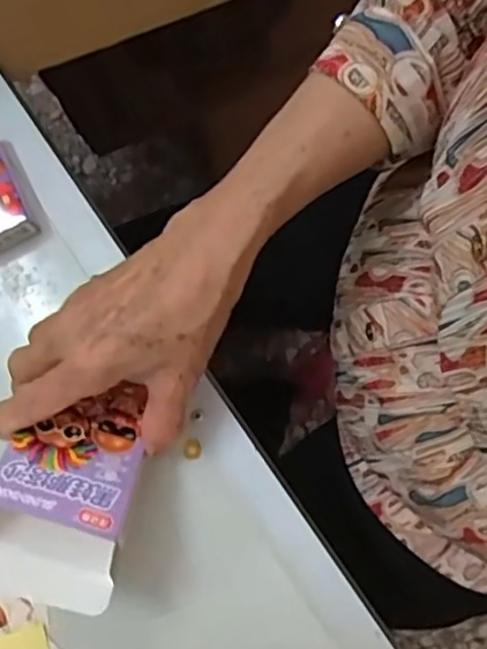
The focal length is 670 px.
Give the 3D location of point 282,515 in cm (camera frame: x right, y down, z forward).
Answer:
(2.2, 10.9, 38.1)

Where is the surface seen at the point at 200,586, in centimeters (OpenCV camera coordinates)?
(-2.4, 14.7, 37.3)

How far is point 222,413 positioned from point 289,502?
0.064 m

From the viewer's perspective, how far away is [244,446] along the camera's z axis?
38.5 cm

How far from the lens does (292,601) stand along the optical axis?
371mm

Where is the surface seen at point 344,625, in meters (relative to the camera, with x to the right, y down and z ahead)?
(0.056, 0.166, 0.366)

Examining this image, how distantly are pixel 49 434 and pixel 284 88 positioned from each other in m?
0.585

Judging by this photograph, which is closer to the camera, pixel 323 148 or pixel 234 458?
pixel 323 148

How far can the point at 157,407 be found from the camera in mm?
336

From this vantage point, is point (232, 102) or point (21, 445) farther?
point (232, 102)

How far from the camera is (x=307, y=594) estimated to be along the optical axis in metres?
0.372

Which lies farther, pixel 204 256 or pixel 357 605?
pixel 357 605

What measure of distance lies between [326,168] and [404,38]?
7.6 centimetres

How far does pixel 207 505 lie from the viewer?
0.383 metres

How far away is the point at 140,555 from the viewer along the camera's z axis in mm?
375

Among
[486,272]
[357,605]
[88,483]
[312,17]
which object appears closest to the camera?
[486,272]

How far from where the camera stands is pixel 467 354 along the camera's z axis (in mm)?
312

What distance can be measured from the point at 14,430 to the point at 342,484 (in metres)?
0.313

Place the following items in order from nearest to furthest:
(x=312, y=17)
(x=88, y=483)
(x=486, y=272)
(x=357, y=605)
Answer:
(x=486, y=272) → (x=88, y=483) → (x=357, y=605) → (x=312, y=17)

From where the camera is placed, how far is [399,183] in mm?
438

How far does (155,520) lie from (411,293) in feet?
0.648

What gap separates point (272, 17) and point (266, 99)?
4.82 inches

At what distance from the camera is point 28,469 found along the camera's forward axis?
0.324m
